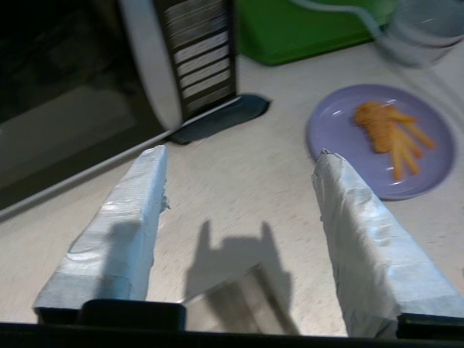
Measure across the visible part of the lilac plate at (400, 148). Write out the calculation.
Actual span ≈ 19.5 cm
Edge pixels: (321, 101), (446, 176)
Apparent span = √((446 - 321)² + (176 - 101)²) = 146 px
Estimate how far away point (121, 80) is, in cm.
35.0
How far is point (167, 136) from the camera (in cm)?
47.6
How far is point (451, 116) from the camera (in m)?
0.469
